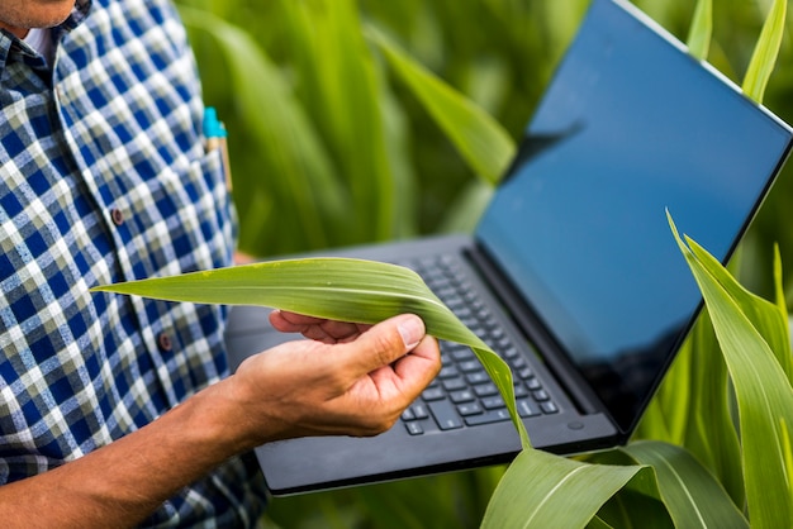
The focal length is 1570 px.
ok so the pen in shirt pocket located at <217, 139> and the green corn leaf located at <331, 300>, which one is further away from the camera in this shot The pen in shirt pocket
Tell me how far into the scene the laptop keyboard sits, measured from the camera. 1.4m
